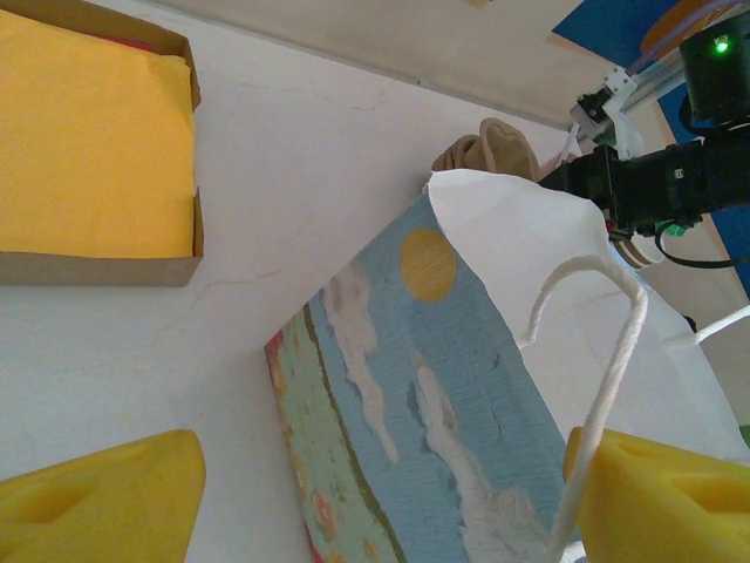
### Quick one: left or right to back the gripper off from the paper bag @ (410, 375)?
left

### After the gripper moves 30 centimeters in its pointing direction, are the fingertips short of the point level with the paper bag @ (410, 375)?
no

